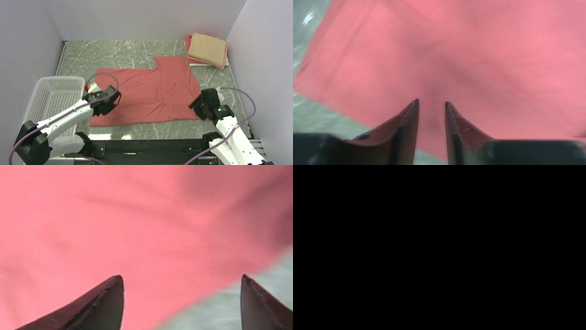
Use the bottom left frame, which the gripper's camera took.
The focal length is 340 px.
I need the approach-axis distance from the fingertips to the hem @ <254, 269>. Answer in a sentence.
The hem @ <254, 269> lies ahead of the gripper tips, along the gripper axis, by 3.1 centimeters.
From the jaws, how far left or right is the hem @ <254, 269>? Answer in a sentence.
To be in line with the hem @ <254, 269>, the fingertips should slide 4.0 centimeters to the right.
